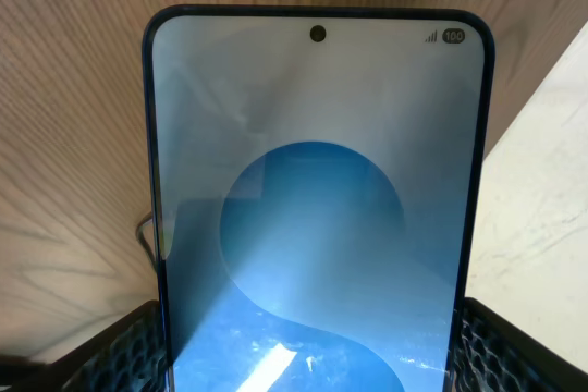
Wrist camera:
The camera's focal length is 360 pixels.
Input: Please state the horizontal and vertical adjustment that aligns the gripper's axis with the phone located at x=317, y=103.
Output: Right: 0.4 centimetres; up: 5.7 centimetres.
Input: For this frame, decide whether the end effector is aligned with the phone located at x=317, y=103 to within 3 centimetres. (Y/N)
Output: N.
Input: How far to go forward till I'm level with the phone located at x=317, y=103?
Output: 0.5 centimetres.
